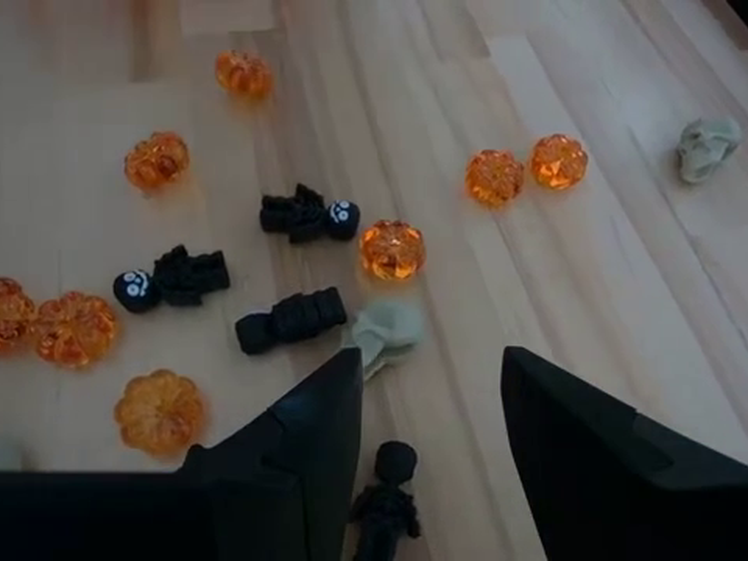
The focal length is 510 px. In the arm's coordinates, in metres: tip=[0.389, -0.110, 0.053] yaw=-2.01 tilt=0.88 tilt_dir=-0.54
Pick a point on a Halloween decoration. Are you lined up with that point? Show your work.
Halloween decoration: at (303, 314)
Where the gripper would land if it went straight down: (394, 431)
Error right in the picture ≈ -0.031 m
Error up in the picture ≈ 0.032 m
Picture right, in the arm's axes = (cos(yaw), sin(yaw)) = (cos(-2.01), sin(-2.01)) = (-0.425, -0.905)
Picture up, in the arm's axes = (-sin(yaw), cos(yaw)) = (0.905, -0.425)
Move = error right · picture right + error up · picture up = -0.031 · (-0.425, -0.905) + 0.032 · (0.905, -0.425) = (0.042, 0.014) m
Target = tip + move = (0.389, -0.110) + (0.042, 0.014) = (0.431, -0.096) m
Length of the move = √(0.042² + 0.014²) = 0.044 m
Lined up (within 0.02 m)? 0.044 ≥ 0.02, so no
